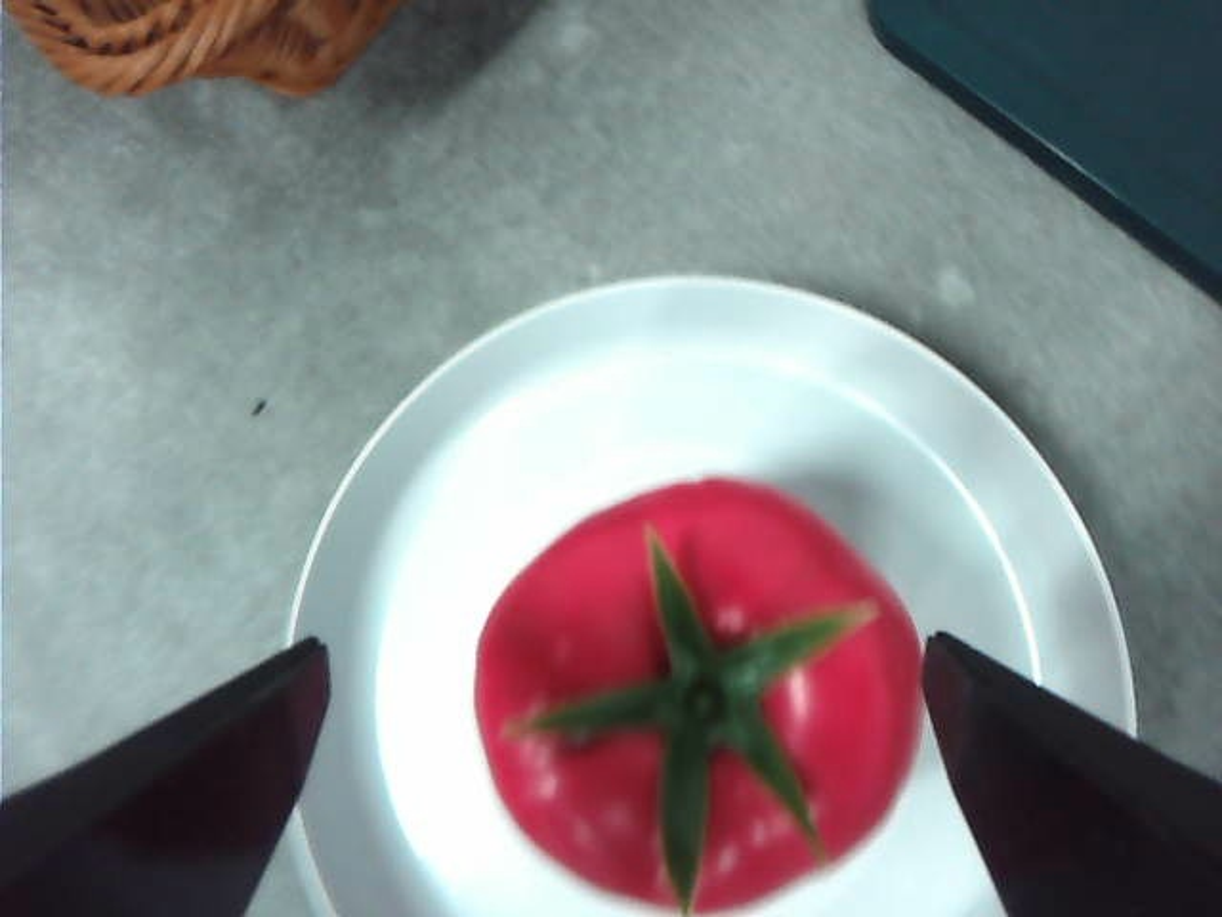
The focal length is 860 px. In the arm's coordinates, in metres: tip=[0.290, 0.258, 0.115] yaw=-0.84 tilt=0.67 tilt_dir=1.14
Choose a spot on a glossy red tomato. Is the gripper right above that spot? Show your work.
Glossy red tomato: at (695, 688)
Going straight down, the gripper lands at: (664, 662)
Gap right in the image ~ 0.005 m
Gap up in the image ~ -0.005 m
Image right, in the arm's axes = (cos(yaw), sin(yaw)) = (cos(-0.84), sin(-0.84)) = (0.667, -0.745)
Image up, in the arm's axes = (-sin(yaw), cos(yaw)) = (0.745, 0.667)
Move = gap right * image right + gap up * image up = 0.005 * (0.667, -0.745) + (-0.005) * (0.745, 0.667) = (0.000, -0.007) m
Target = tip + move = (0.290, 0.258) + (0.000, -0.007) = (0.290, 0.251) m
Length of the move = sqrt(0.000**2 + (-0.007)**2) = 0.007 m
Lined up (within 0.02 m)? 0.007 < 0.02, so yes
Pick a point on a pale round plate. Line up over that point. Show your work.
Pale round plate: at (573, 419)
Going straight down, the gripper lands at: (664, 662)
Gap right in the image ~ -0.038 m
Gap up in the image ~ 0.058 m
Image right, in the arm's axes = (cos(yaw), sin(yaw)) = (cos(-0.84), sin(-0.84)) = (0.667, -0.745)
Image up, in the arm's axes = (-sin(yaw), cos(yaw)) = (0.745, 0.667)
Move = gap right * image right + gap up * image up = -0.038 * (0.667, -0.745) + 0.058 * (0.745, 0.667) = (0.018, 0.067) m
Target = tip + move = (0.290, 0.258) + (0.018, 0.067) = (0.308, 0.325) m
Length of the move = sqrt(0.018**2 + 0.067**2) = 0.069 m
Lined up to begin with (within 0.02 m)? 0.069 >= 0.02, so no
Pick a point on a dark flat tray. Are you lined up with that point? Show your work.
Dark flat tray: at (1070, 94)
Going straight down, the gripper lands at: (664, 662)
Gap right in the image ~ 0.082 m
Gap up in the image ~ 0.129 m
Image right, in the arm's axes = (cos(yaw), sin(yaw)) = (cos(-0.84), sin(-0.84)) = (0.667, -0.745)
Image up, in the arm's axes = (-sin(yaw), cos(yaw)) = (0.745, 0.667)
Move = gap right * image right + gap up * image up = 0.082 * (0.667, -0.745) + 0.129 * (0.745, 0.667) = (0.151, 0.025) m
Target = tip + move = (0.290, 0.258) + (0.151, 0.025) = (0.441, 0.283) m
Length of the move = sqrt(0.151**2 + 0.025**2) = 0.153 m
Lined up (within 0.02 m)? 0.153 >= 0.02, so no
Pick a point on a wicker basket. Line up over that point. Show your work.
Wicker basket: at (191, 39)
Going straight down, the gripper lands at: (664, 662)
Gap right in the image ~ -0.110 m
Gap up in the image ~ 0.136 m
Image right, in the arm's axes = (cos(yaw), sin(yaw)) = (cos(-0.84), sin(-0.84)) = (0.667, -0.745)
Image up, in the arm's axes = (-sin(yaw), cos(yaw)) = (0.745, 0.667)
Move = gap right * image right + gap up * image up = -0.110 * (0.667, -0.745) + 0.136 * (0.745, 0.667) = (0.028, 0.173) m
Target = tip + move = (0.290, 0.258) + (0.028, 0.173) = (0.318, 0.431) m
Length of the move = sqrt(0.028**2 + 0.173**2) = 0.175 m
Lined up to begin with (within 0.02 m)? 0.175 >= 0.02, so no
